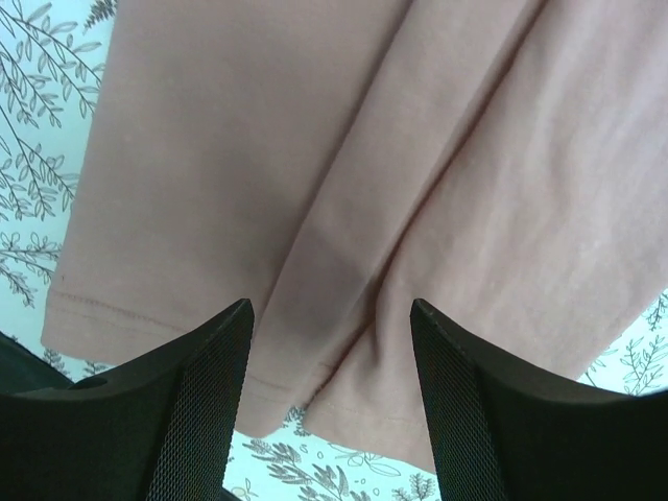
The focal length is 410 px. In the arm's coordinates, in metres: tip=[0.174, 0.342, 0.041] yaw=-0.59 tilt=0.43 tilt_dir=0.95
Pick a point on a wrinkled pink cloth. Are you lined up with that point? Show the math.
Wrinkled pink cloth: pixel (330, 162)
Where the gripper would land: (330, 277)
Offset right in the image ≈ 0.001 m
Offset up in the image ≈ 0.047 m
Image right, in the arm's axes = (cos(yaw), sin(yaw)) = (cos(-0.59), sin(-0.59)) = (0.831, -0.556)
Image up, in the arm's axes = (-sin(yaw), cos(yaw)) = (0.556, 0.831)
Move = offset right × image right + offset up × image up = 0.001 × (0.831, -0.556) + 0.047 × (0.556, 0.831) = (0.027, 0.039) m
Goal = tip + move = (0.174, 0.342) + (0.027, 0.039) = (0.201, 0.381) m
Length of the move = √(0.027² + 0.039²) = 0.047 m
Lined up (within 0.02 m)? 0.047 ≥ 0.02, so no
